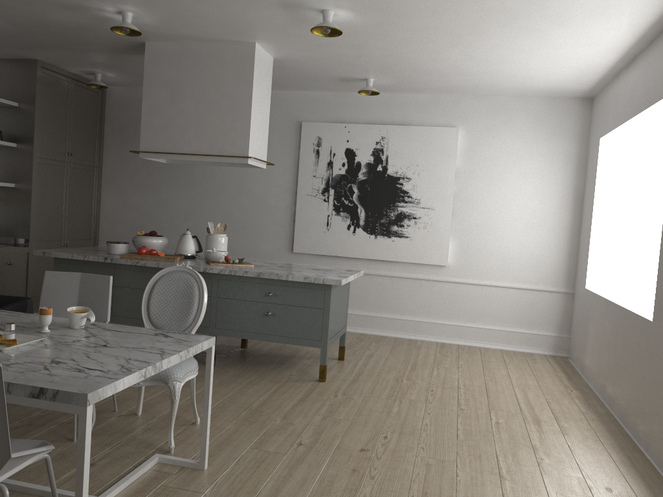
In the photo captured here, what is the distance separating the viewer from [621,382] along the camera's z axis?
3.62 m

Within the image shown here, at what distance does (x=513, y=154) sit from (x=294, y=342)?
2859 millimetres

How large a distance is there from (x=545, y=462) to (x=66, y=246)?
4964mm

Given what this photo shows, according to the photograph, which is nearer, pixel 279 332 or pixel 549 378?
pixel 279 332

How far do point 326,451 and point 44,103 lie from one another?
444 centimetres

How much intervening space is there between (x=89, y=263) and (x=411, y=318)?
2.98 metres

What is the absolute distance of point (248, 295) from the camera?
4023 mm

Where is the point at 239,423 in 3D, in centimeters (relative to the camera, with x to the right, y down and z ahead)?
(-49, 93, 306)

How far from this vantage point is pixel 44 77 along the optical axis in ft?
17.7

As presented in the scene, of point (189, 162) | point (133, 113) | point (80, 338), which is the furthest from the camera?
point (133, 113)

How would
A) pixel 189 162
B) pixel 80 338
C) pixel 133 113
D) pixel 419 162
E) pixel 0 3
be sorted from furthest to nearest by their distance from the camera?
1. pixel 133 113
2. pixel 419 162
3. pixel 189 162
4. pixel 0 3
5. pixel 80 338

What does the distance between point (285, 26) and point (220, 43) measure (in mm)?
708

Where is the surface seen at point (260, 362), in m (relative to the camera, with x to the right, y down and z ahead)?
(-0.54, 0.86, 4.34)

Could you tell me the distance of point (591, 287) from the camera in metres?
4.84

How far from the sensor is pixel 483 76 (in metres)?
4.71

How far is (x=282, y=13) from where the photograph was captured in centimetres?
359

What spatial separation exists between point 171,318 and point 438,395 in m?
1.86

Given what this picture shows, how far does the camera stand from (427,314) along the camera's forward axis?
18.4 feet

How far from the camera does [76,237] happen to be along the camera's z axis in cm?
603

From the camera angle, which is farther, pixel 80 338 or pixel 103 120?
pixel 103 120

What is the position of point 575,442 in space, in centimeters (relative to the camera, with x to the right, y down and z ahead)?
(134, 106, 314)

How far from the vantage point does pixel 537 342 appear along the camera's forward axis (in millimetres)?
5370

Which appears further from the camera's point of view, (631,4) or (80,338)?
(631,4)
